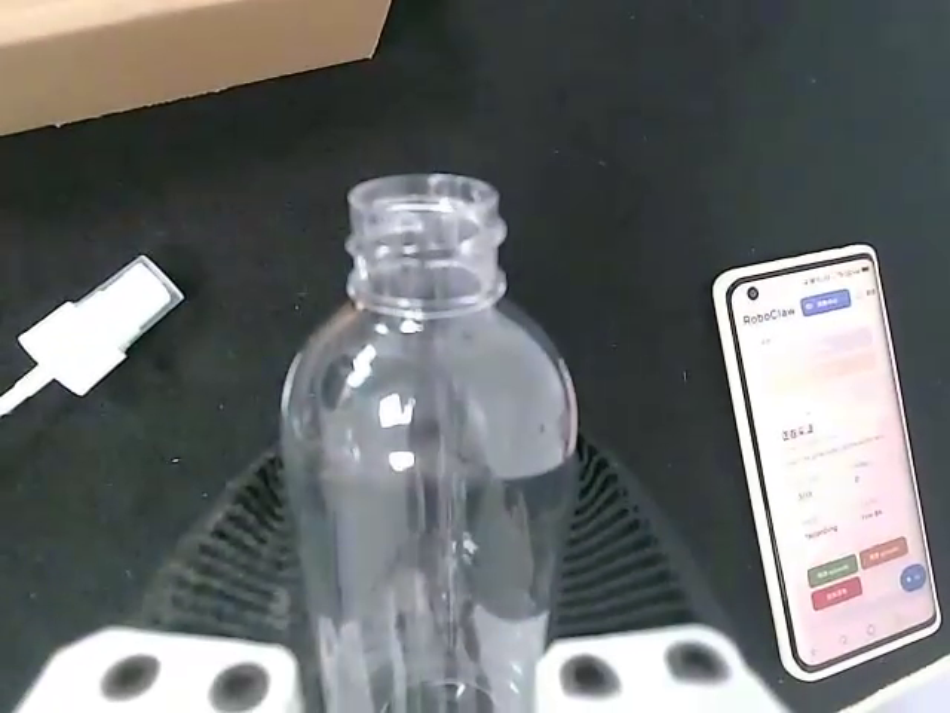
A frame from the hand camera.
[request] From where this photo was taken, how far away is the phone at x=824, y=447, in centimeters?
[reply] 26.8 centimeters.
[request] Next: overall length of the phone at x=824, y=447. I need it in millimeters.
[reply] 166 millimeters.
